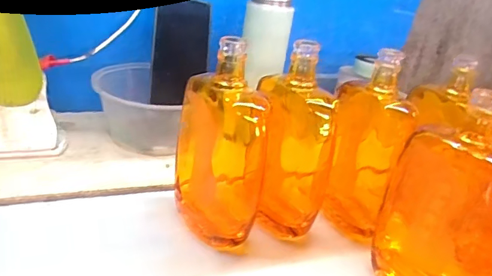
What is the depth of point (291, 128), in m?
0.432
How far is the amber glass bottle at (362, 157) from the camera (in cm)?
47.9
